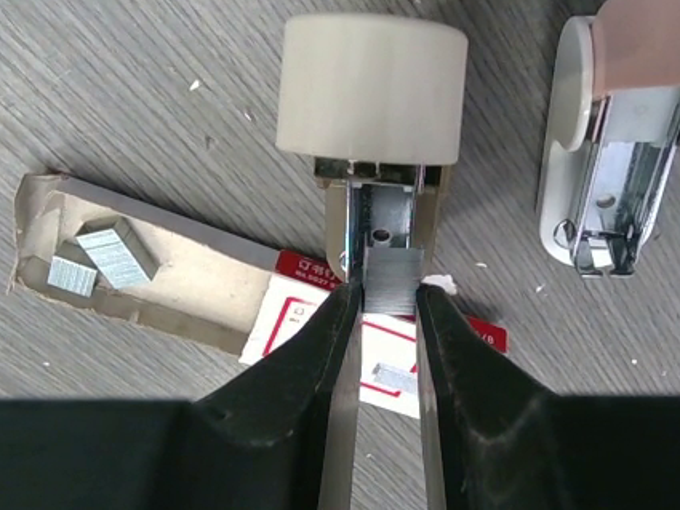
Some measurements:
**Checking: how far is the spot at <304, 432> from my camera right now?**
6.6cm

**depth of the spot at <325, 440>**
8.1cm

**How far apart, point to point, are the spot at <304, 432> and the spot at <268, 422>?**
0.7cm

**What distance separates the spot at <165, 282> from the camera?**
18.6cm

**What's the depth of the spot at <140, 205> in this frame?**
16.6cm

